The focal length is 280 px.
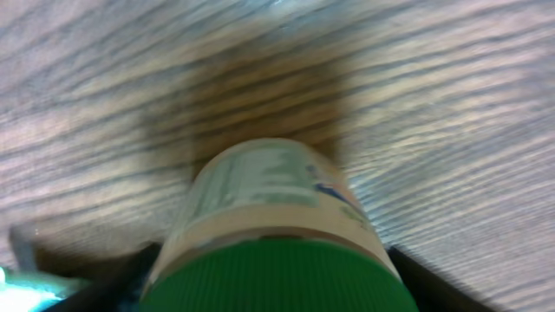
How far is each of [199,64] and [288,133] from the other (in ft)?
0.137

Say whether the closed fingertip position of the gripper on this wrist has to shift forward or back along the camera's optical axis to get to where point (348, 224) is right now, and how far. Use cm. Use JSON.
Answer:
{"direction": "back", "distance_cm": 2.5}

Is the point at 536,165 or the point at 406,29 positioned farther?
the point at 536,165

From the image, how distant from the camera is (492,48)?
100 millimetres

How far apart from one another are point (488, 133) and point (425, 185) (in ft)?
0.103

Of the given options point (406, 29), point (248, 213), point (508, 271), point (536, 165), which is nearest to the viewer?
point (248, 213)

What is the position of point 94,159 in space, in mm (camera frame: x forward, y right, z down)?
(114, -74, 2)

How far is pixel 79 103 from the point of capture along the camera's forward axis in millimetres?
105

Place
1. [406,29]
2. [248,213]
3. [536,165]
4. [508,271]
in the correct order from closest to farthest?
1. [248,213]
2. [406,29]
3. [536,165]
4. [508,271]

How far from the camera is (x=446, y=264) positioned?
0.452 ft

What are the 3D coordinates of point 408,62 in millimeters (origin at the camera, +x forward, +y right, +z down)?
(101, 49, -33)

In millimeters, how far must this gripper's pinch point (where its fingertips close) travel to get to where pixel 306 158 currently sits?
36

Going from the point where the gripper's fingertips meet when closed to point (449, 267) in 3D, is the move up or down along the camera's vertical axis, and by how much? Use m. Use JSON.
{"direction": "down", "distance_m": 0.021}

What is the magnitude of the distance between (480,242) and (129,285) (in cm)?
14.9

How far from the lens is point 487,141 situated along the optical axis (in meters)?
0.113

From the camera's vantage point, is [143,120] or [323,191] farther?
[143,120]

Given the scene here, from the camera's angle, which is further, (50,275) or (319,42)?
(50,275)

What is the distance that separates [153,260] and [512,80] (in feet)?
0.464

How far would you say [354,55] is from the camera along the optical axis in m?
0.100

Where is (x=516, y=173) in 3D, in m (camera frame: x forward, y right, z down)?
(0.119, 0.103, 0.008)

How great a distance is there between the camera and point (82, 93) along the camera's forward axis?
0.340 feet

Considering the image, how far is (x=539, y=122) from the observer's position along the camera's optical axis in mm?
111

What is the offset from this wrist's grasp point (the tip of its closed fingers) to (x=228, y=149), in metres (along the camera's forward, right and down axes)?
(0.017, -0.018, -0.037)

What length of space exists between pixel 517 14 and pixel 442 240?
96 millimetres

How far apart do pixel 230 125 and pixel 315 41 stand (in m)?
0.044

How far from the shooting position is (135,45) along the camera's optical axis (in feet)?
0.321

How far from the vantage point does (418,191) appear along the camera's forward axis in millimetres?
122
